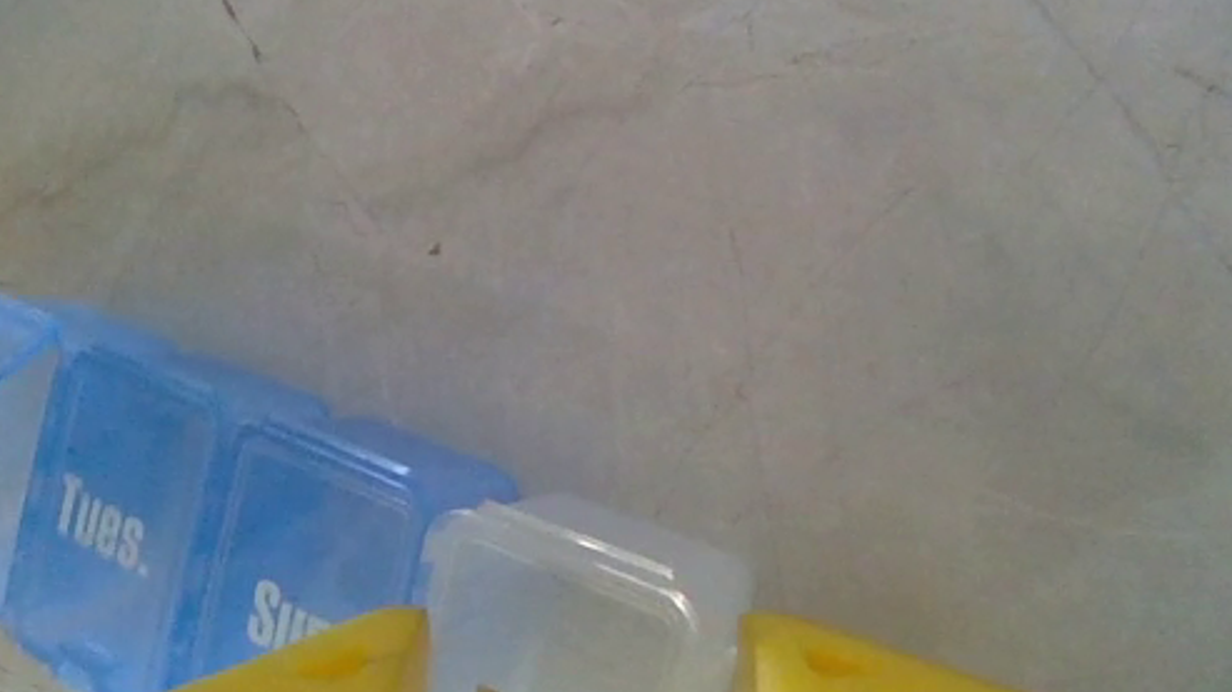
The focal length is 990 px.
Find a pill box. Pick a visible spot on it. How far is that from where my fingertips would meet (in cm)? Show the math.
Where the fingertips would meet: pixel (581, 668), depth: about 9.3 cm
Pill box: pixel (163, 513), depth: about 12.4 cm
Ahead = object depth - fingertip depth = 12.4 - 9.3 = 3.1 cm
Right of the fingertips: about -5.3 cm
Down from the fingertips: about -0.8 cm
Total distance = sqrt(ahead^2 + right^2 + down^2) = sqrt(3.1^2 + (-5.3)^2 + (-0.8)^2) = 6.2 cm
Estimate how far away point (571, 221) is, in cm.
11.4
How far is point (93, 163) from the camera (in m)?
0.150
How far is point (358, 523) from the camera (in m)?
0.113
